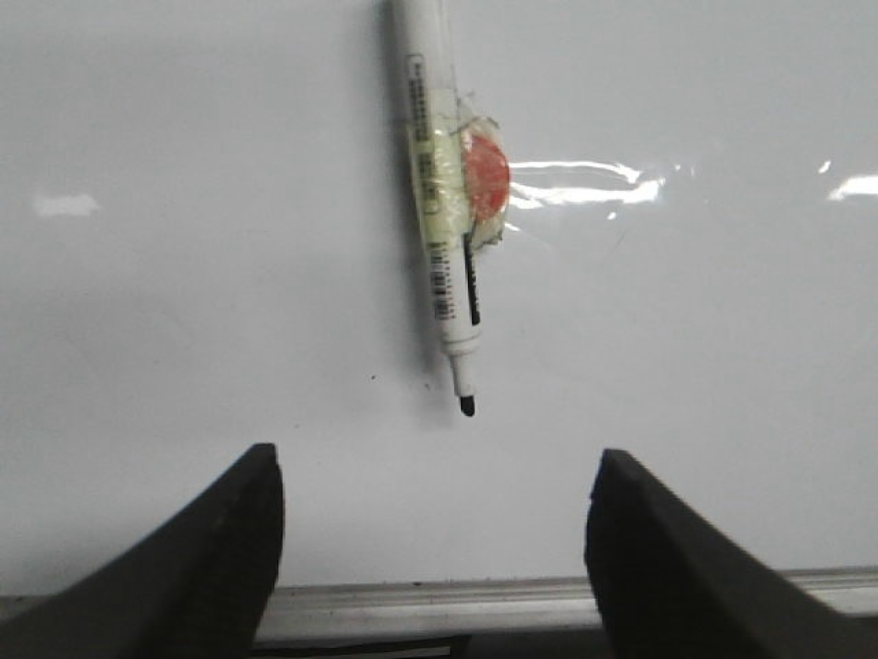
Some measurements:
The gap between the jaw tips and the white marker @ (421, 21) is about 13.4 cm.
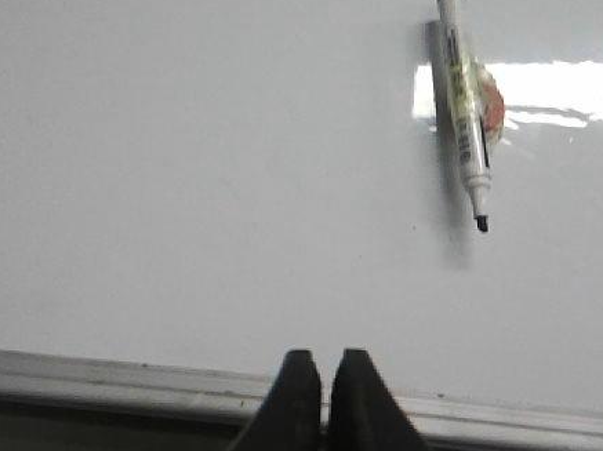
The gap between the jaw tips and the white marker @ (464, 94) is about 25.1 cm.
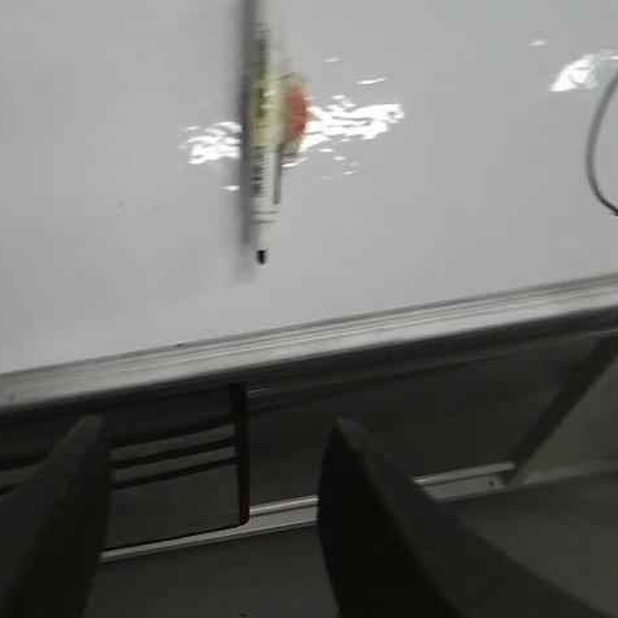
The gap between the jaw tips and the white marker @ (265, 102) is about 20.8 cm.
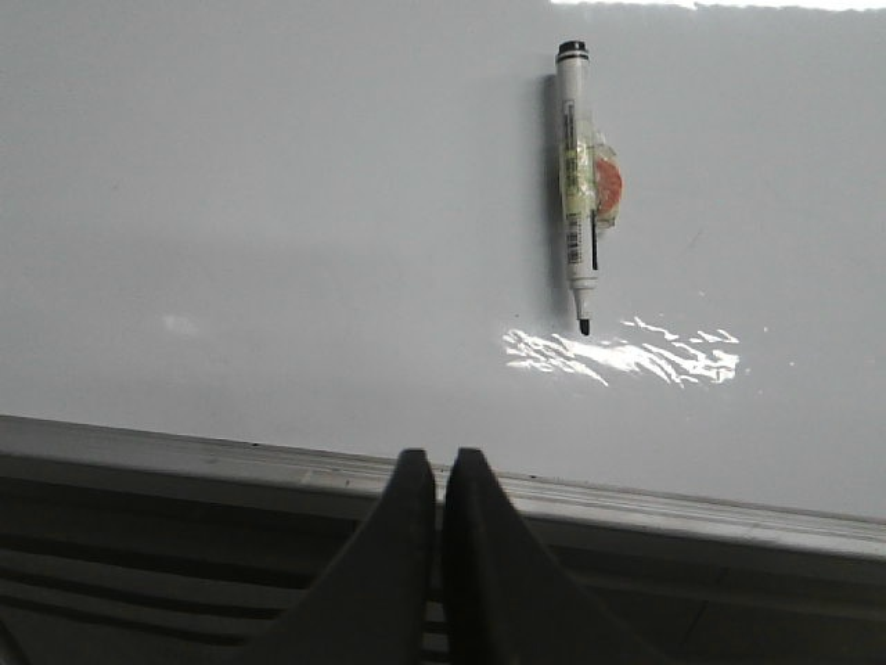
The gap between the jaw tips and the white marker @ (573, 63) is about 25.7 cm.
